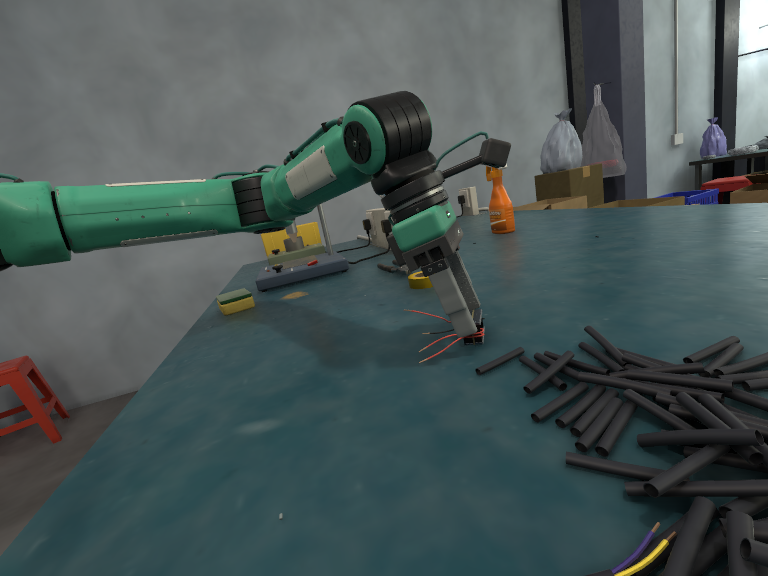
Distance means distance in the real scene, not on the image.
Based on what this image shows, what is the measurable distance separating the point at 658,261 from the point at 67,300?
2.96 metres

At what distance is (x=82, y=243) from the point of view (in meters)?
0.51

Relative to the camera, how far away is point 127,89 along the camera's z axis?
2.17 m

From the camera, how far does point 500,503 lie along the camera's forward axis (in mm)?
198

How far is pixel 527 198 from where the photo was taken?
9.867 ft

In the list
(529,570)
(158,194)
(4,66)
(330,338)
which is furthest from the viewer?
(4,66)

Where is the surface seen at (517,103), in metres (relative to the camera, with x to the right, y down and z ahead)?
(1.040, -1.437, 2.832)

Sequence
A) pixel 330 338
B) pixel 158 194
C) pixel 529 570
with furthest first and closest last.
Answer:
pixel 158 194, pixel 330 338, pixel 529 570

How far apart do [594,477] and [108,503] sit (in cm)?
32.4

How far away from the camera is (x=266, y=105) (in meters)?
2.38

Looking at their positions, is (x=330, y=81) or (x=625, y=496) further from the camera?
(x=330, y=81)

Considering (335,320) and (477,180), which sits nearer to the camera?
(335,320)

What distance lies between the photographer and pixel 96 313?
91.95 inches

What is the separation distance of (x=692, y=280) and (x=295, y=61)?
8.547 ft

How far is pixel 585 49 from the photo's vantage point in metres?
2.24

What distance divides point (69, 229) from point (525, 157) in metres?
3.06

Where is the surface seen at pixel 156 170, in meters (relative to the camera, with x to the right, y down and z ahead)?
(-1.426, -0.737, 2.279)

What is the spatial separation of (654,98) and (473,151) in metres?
1.79

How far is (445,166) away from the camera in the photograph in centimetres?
277.1

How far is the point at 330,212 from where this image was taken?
8.556ft

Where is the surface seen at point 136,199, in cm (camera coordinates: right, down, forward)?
(-36.3, -13.0, 53.3)

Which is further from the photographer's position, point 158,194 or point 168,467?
point 158,194

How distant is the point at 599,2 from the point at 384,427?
2.79m
